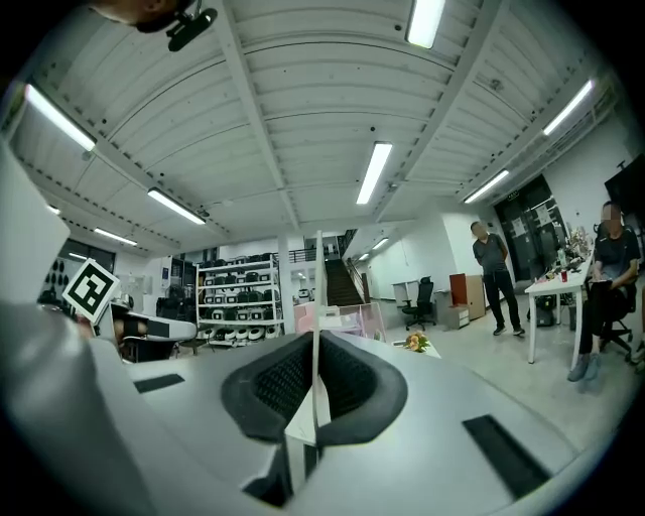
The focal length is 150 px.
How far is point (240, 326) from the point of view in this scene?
10.093ft

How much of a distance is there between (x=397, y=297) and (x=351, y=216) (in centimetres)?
281.2

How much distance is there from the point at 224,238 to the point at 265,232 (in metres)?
1.19

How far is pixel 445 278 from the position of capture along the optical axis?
2856 mm

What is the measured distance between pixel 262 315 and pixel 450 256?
4263 mm

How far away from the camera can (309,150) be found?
5.807 ft

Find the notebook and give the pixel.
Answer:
[317, 303]

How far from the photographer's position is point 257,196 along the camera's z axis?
2.49 meters

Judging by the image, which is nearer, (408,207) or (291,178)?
(291,178)

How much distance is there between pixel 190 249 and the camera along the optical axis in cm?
376.6

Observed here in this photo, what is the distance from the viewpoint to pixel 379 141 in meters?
1.31

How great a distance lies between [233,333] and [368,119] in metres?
4.37

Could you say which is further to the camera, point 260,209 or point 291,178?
point 260,209

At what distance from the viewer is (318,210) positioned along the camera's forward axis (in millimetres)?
3317

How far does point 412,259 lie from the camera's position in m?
4.03

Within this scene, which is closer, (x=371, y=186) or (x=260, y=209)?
(x=371, y=186)

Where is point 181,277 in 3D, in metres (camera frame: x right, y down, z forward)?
(-6.227, 0.982, 5.400)

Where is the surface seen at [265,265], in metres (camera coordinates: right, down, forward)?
(-1.225, 0.217, 3.257)
